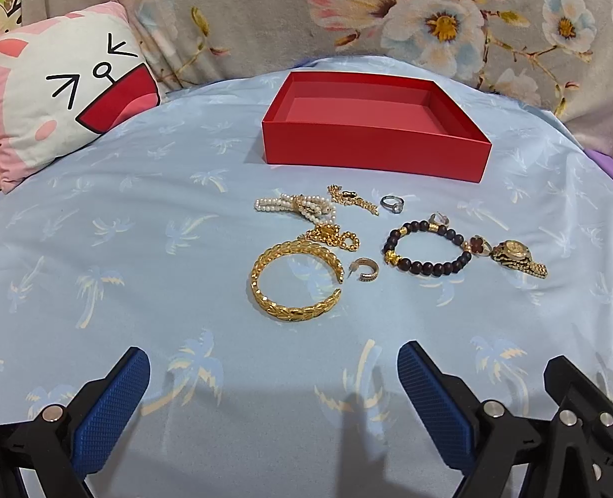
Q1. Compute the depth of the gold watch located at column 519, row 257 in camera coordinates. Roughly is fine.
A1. 8 inches

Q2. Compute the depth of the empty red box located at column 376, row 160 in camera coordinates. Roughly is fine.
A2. 12 inches

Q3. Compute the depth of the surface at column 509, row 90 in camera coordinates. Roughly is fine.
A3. 20 inches

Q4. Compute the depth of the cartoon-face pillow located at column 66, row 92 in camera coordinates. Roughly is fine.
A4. 13 inches

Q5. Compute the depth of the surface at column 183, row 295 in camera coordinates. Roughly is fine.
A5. 7 inches

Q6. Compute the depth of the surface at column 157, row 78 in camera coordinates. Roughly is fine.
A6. 22 inches

